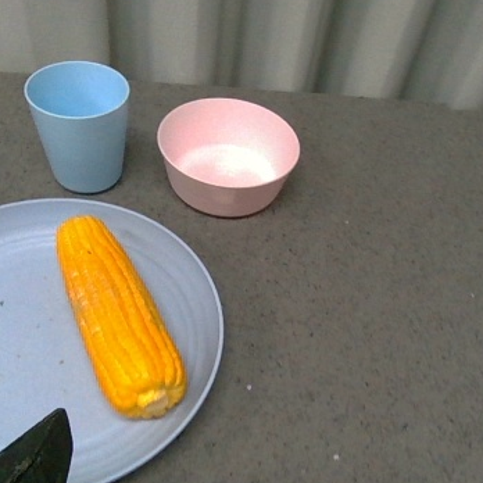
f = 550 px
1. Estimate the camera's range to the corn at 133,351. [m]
0.314
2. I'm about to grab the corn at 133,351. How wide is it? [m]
0.048
